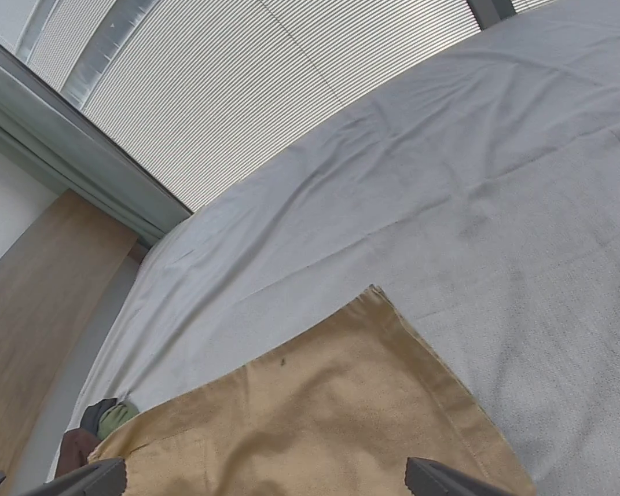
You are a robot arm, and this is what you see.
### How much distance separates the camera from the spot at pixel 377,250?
380 mm

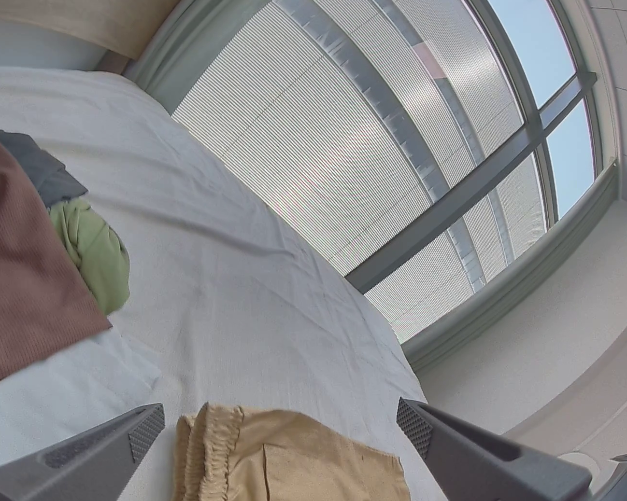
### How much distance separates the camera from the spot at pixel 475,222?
1488 mm

